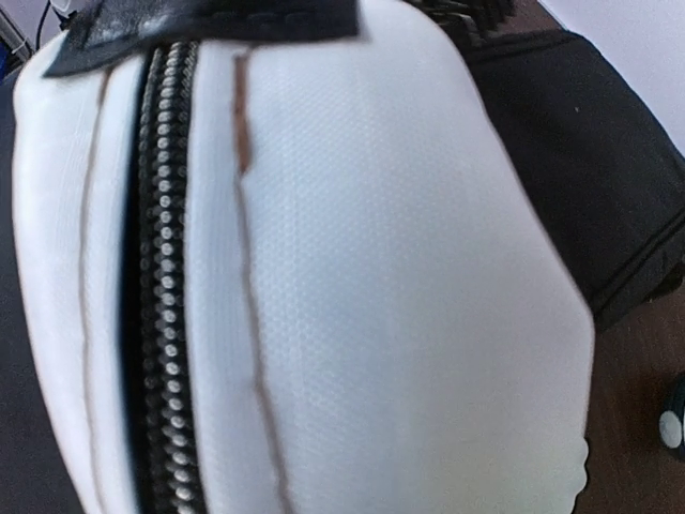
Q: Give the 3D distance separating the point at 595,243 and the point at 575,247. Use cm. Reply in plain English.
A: About 2.4 centimetres, straight-line.
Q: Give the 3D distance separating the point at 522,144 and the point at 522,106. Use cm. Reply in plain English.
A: About 4.8 centimetres, straight-line.
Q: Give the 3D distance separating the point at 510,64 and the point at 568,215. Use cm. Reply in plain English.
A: About 18.2 centimetres, straight-line.
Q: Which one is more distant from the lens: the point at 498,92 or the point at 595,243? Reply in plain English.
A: It would be the point at 498,92.
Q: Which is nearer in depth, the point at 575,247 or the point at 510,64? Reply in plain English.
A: The point at 575,247.
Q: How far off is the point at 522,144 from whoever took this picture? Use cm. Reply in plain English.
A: Close to 29.7 centimetres.
